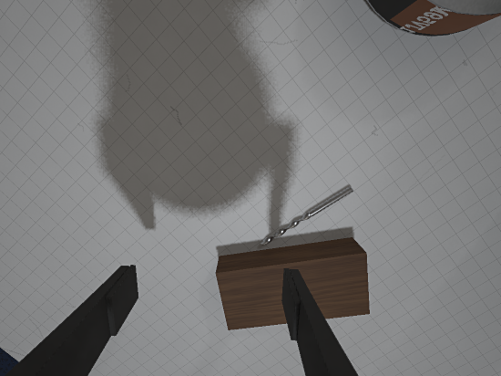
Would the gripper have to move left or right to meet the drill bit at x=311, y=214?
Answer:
It's right for the drill bit at x=311, y=214.
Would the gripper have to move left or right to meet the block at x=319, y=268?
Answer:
The block at x=319, y=268? right.
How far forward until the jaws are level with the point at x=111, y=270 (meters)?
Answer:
Estimated 0.045 meters.
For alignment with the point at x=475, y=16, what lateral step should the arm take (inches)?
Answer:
Something like 4.1 inches right.
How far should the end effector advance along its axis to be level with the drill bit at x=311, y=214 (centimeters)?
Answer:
It's 3.8 centimeters.
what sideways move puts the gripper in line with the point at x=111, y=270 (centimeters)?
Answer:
For the point at x=111, y=270: 6.9 centimeters left.
